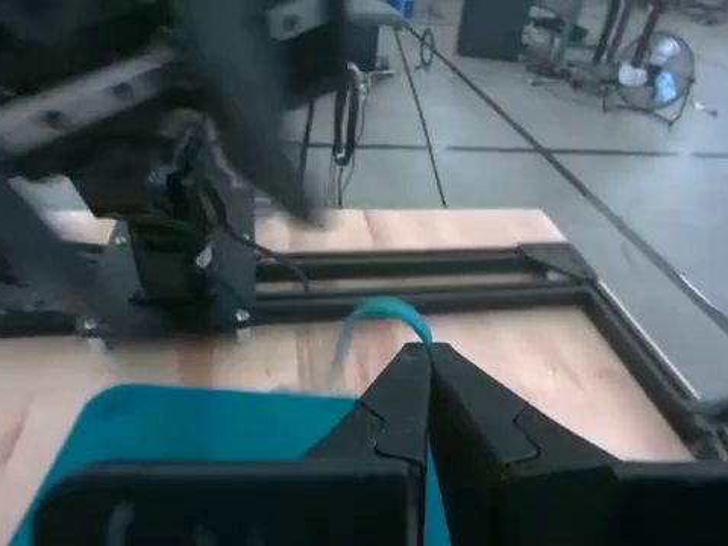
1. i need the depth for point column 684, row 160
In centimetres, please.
320.1 cm.
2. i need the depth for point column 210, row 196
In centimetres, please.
34.3 cm.
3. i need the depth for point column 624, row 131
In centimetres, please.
346.1 cm.
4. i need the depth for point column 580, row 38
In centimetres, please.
432.8 cm.
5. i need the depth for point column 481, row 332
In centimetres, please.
42.1 cm.
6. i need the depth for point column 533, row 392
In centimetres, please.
37.4 cm.
